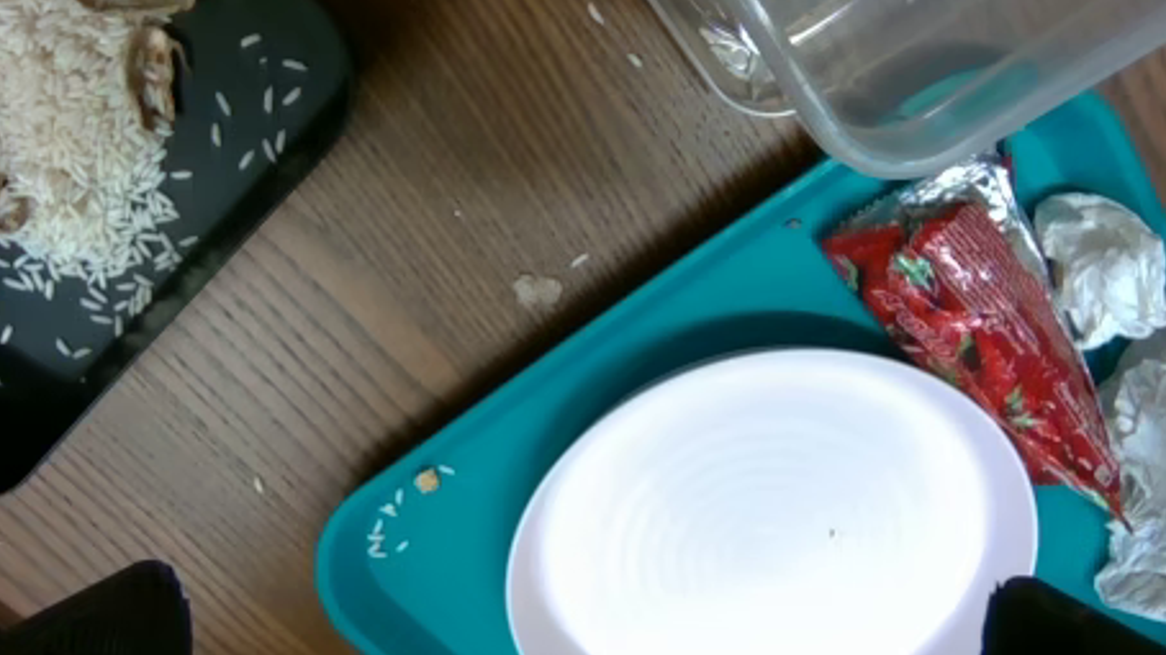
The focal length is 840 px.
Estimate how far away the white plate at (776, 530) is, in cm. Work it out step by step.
Actual span ≈ 18.5 cm
Edges: (512, 559), (1033, 559)
Apparent span = 1033 - 512 = 521 px
Depth = focal length × actual span / apparent span = 840 × 18.5 / 521 = 29.8 cm
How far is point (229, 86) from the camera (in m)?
0.236
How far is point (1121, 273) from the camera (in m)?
0.242
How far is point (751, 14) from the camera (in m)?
0.141
